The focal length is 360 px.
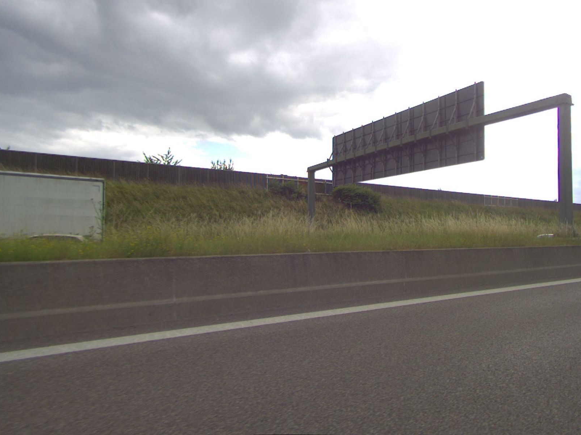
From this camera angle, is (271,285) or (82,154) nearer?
(271,285)

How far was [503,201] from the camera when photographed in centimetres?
6575

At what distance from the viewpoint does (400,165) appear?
2482cm

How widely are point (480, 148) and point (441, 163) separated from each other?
8.40 ft

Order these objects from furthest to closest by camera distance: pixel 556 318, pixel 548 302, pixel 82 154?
pixel 82 154 > pixel 548 302 > pixel 556 318

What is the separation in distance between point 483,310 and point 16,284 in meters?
6.96

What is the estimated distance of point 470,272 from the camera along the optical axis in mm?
9013

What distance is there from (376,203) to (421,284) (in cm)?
3823

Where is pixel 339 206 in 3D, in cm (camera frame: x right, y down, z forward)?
(586, -132, 4250)

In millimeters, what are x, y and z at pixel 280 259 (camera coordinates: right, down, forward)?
(-190, 738, 6472)

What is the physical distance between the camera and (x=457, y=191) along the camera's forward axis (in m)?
59.3

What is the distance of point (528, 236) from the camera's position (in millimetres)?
11529

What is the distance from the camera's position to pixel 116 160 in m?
34.2

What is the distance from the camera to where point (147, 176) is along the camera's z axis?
35.5 metres

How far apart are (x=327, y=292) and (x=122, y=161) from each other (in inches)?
1297

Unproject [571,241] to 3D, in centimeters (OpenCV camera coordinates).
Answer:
(1015, 83, 1278)

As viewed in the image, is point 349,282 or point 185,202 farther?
point 185,202

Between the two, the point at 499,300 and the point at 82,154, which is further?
the point at 82,154

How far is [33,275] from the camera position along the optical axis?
183 inches

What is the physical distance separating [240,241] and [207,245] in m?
0.70

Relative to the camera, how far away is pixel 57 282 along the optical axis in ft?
15.7

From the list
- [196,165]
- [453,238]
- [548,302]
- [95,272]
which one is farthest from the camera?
[196,165]

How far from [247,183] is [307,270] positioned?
1321 inches
